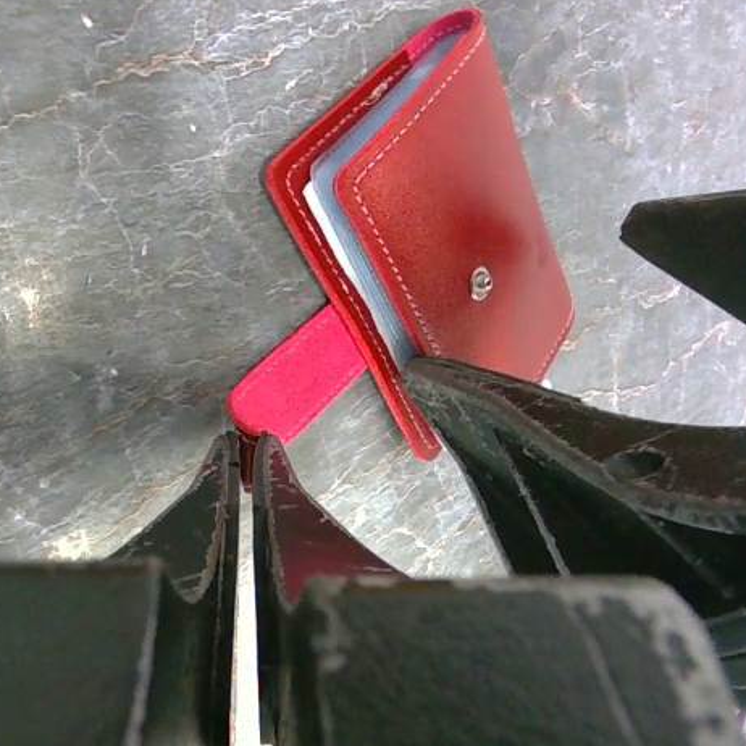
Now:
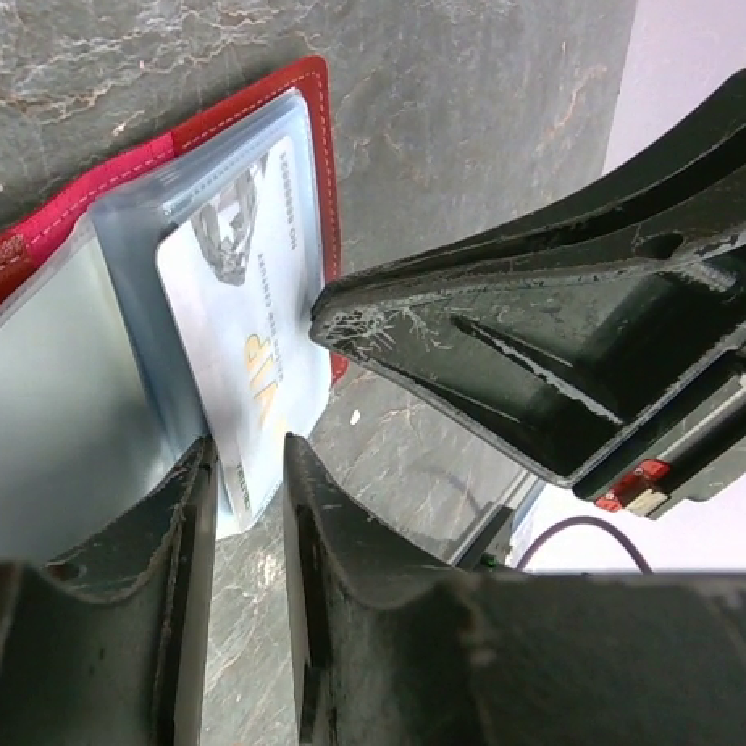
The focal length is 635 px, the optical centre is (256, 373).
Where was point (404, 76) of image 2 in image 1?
[592, 35]
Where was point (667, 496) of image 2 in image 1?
out of view
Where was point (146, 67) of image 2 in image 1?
[314, 32]
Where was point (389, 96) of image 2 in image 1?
[574, 55]
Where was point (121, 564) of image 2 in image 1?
on the gripper
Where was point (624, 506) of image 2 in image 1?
out of view
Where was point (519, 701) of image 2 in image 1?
on the gripper
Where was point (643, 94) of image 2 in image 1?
out of view
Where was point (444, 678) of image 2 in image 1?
on the gripper
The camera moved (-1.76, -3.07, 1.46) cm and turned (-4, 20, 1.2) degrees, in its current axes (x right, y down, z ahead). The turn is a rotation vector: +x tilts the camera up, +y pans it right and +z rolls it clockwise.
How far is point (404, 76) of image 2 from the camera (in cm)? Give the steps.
Same point in image 1: (592, 35)
Lens distortion: small
Corrected for the turn = (592, 35) rotated by (4, -20, -1.2) degrees = (344, 12)
Shift in y = 12 − 76 = -64 px
Pixels from centre = 12 − 373 = -361 px
Depth = (focal length × move down − pixels from centre × move ahead) / shift = (635 × (-3.07) − (-361) × 1.46) / (-64) = (-1949.45 − (-527.06)) / (-64) = -1422.39 / (-64) = 22.2 cm
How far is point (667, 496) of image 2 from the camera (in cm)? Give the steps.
Same point in image 1: out of view, so can't triangulate
Depth by eye ≈ 15.7 cm
